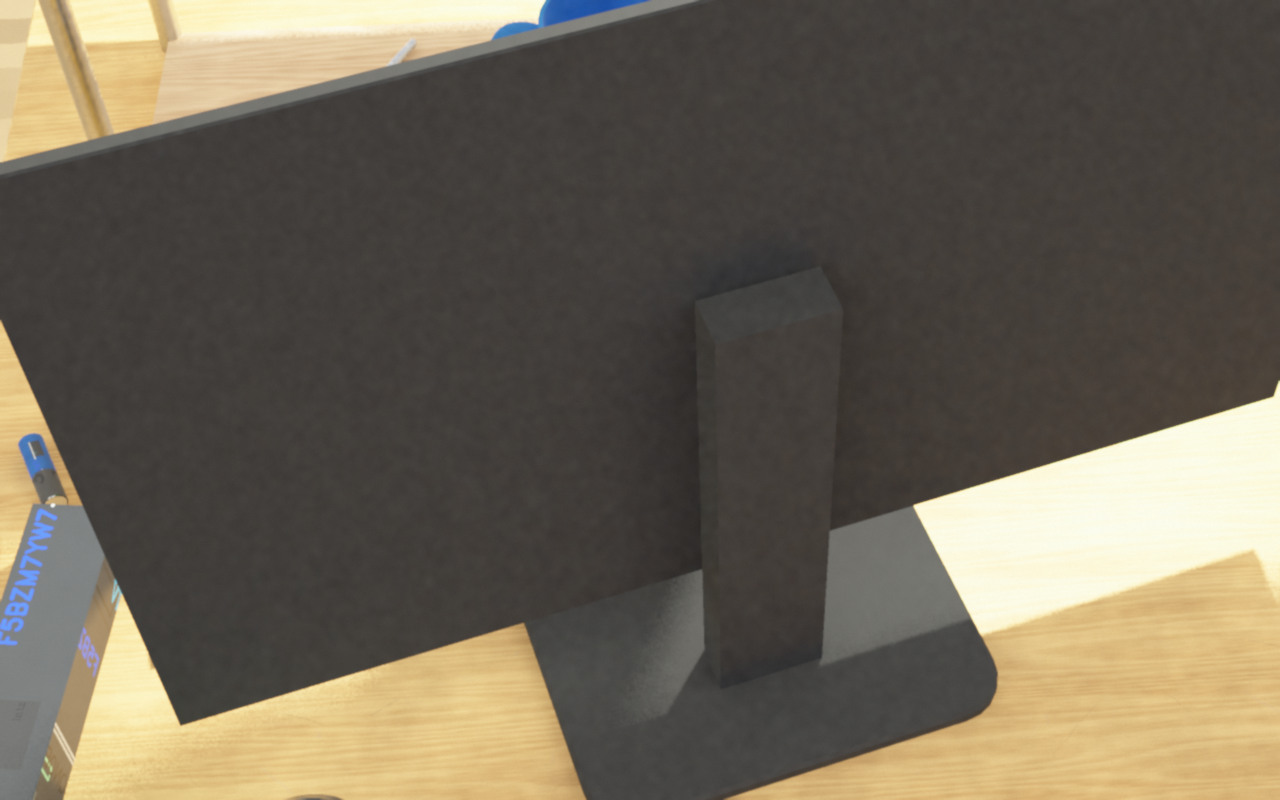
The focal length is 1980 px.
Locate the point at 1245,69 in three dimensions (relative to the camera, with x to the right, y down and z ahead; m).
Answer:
(0.249, -0.136, 0.814)

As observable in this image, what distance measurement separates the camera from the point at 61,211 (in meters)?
0.670

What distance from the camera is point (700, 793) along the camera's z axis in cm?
96.8

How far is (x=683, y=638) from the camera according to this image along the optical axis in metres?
1.024

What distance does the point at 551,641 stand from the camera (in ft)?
3.367

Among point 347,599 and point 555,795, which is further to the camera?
point 555,795

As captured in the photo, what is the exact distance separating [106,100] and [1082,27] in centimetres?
76.3

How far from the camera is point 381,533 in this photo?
861mm

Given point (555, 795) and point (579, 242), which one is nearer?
point (579, 242)

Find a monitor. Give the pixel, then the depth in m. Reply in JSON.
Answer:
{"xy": [647, 349], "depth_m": 0.825}

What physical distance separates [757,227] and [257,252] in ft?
0.658

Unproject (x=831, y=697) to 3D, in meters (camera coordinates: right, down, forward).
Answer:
(0.097, 0.150, 0.999)

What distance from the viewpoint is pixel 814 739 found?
984 mm

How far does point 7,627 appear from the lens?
1.011 meters

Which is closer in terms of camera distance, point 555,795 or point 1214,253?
point 1214,253

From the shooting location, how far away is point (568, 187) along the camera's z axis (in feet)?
2.424

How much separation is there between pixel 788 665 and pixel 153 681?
0.330 m

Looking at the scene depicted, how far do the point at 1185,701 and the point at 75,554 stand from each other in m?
0.577
